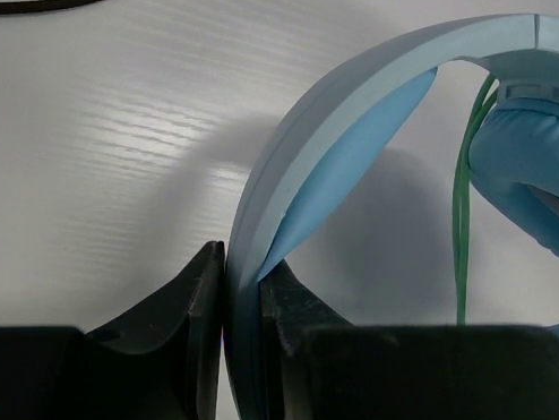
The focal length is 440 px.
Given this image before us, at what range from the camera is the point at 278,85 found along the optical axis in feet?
0.694

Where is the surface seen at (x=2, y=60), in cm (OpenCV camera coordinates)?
(-10.2, -5.5, 15.7)

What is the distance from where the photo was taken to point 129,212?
0.177 meters

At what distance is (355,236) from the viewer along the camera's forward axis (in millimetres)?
230

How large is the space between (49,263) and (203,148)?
77 millimetres

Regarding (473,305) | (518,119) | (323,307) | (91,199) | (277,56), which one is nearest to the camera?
(323,307)

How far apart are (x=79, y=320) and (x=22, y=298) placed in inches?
0.88

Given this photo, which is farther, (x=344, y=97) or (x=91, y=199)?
(x=91, y=199)

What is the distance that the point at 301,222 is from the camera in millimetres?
111

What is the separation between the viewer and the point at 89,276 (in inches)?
6.67

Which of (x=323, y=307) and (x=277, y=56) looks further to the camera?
(x=277, y=56)

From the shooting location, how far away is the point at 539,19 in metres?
0.105

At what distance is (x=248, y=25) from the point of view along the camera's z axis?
20.5 centimetres

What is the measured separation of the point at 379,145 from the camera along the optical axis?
0.377ft

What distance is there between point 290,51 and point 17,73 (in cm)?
12.0

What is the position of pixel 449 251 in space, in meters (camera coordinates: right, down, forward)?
(0.099, 0.024, 0.263)

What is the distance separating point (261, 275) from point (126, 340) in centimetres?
4.4

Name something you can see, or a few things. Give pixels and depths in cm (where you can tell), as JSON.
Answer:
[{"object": "padded ear cup", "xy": [544, 169], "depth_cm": 14.6}, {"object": "curved blue headband", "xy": [369, 73], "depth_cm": 10.3}, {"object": "thin green cable", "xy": [458, 225]}, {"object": "dark cable", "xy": [63, 2]}]
